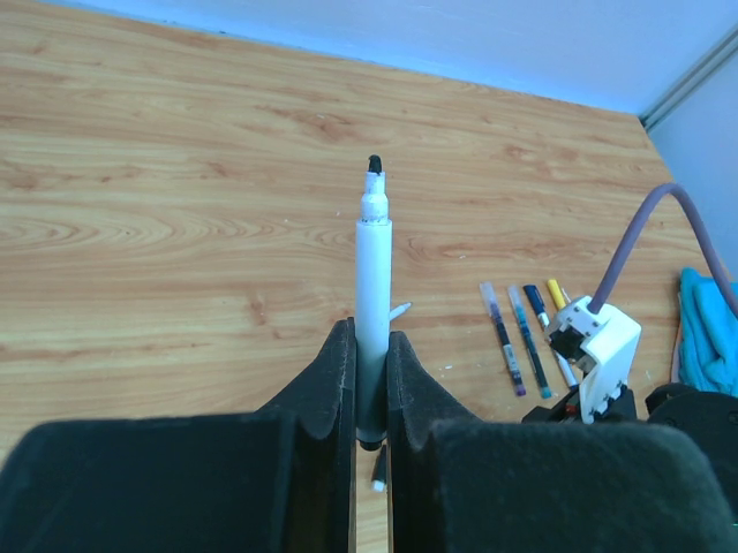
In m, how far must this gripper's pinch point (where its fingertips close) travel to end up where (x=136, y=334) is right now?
0.33

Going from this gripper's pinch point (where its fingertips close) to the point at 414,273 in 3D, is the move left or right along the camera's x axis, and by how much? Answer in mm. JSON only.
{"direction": "right", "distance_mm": 46}

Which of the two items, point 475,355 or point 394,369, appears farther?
point 475,355

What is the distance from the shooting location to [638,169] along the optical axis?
0.82 meters

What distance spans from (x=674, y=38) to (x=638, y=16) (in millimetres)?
106

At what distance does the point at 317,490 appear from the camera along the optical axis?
52mm

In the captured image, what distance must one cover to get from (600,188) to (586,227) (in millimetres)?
111

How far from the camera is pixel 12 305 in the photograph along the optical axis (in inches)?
14.84

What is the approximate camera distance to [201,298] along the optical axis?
0.43 meters

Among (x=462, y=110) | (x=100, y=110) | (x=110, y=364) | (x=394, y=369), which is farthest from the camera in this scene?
(x=462, y=110)

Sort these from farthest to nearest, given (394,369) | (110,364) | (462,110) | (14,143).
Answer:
(462,110)
(14,143)
(110,364)
(394,369)

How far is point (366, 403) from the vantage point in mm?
93

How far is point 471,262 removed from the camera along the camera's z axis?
22.48 inches

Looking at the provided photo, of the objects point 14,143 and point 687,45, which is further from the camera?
point 687,45

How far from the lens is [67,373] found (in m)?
0.37

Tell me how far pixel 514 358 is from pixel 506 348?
1.4cm

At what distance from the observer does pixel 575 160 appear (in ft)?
2.50

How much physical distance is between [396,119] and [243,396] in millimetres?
451

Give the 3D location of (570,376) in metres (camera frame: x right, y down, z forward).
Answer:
(0.227, 0.112, 0.525)

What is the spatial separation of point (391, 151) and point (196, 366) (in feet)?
1.26

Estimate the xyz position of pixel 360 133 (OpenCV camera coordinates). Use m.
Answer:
(-0.022, -0.203, 0.619)

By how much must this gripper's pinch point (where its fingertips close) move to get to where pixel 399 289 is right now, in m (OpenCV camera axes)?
(0.027, -0.008, 0.366)

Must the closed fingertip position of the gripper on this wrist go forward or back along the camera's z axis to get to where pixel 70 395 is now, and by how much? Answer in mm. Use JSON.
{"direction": "forward", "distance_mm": 211}

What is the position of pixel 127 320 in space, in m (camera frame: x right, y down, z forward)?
(-0.224, 0.036, 0.402)

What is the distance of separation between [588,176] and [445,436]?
82.2cm

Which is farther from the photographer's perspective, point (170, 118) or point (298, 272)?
point (170, 118)

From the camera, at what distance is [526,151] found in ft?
2.39
